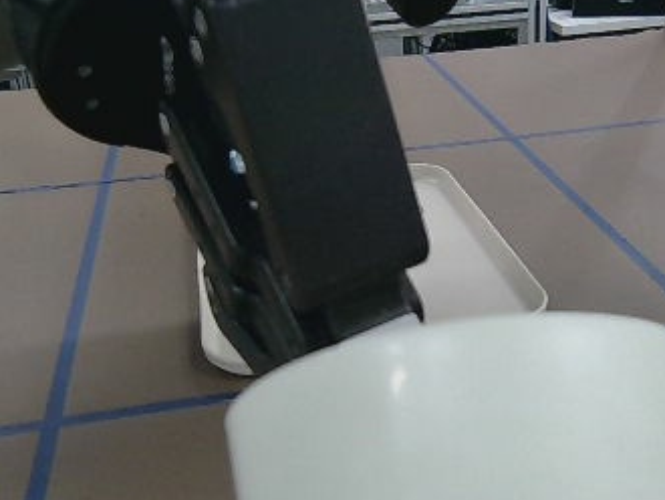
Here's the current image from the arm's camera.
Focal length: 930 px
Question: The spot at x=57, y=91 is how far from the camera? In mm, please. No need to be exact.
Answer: That's 223 millimeters.

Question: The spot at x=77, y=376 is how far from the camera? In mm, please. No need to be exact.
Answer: That's 579 millimeters.

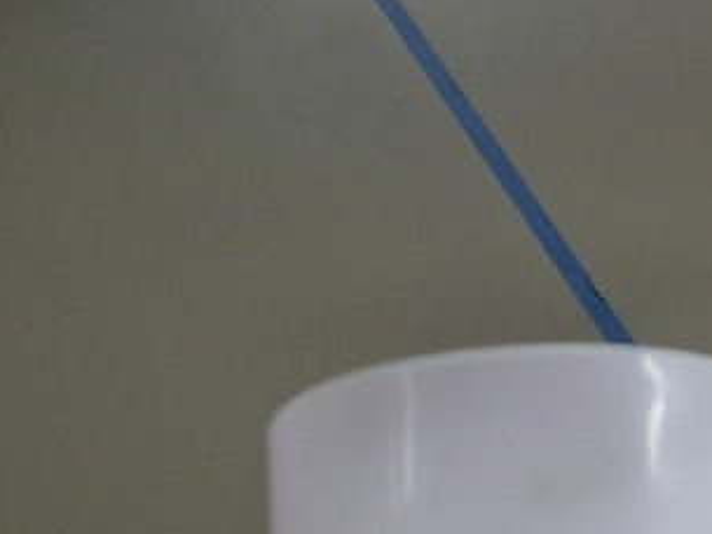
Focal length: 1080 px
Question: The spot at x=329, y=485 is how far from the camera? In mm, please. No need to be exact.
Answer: That's 112 millimeters.

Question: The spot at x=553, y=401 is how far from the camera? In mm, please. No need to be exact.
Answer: That's 101 millimeters.

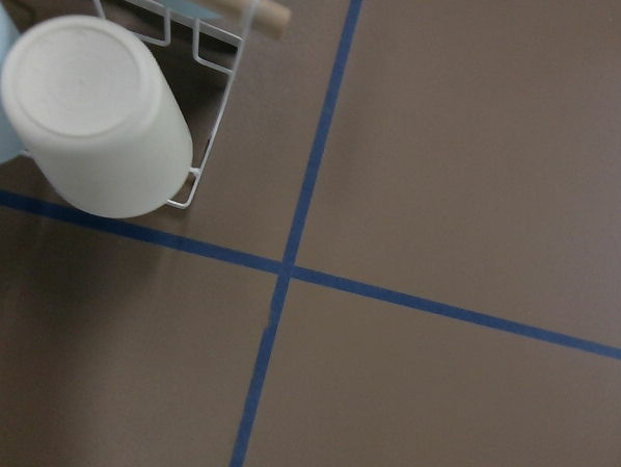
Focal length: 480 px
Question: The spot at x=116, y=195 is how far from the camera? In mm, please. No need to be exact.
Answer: That's 224 millimeters.

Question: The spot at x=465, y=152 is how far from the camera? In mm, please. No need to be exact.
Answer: That's 413 millimeters.

